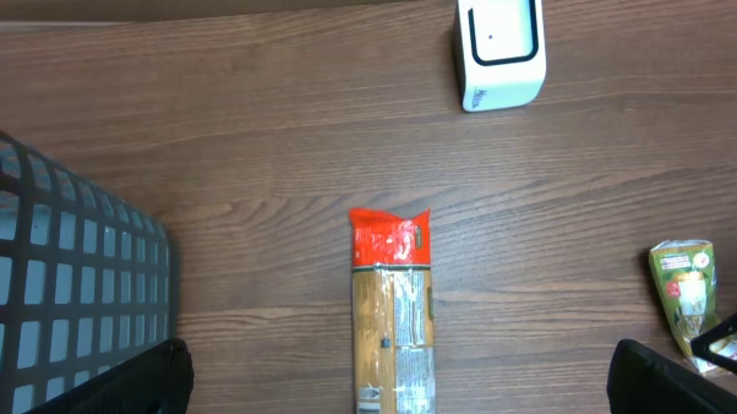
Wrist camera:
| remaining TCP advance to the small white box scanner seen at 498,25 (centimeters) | 40.5 |
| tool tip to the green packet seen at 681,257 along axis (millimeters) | 288 |
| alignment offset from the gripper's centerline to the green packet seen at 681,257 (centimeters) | right 30.4, then down 14.6 |
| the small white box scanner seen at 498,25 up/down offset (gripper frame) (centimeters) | up 7.5 |
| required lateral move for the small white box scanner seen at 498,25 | right |
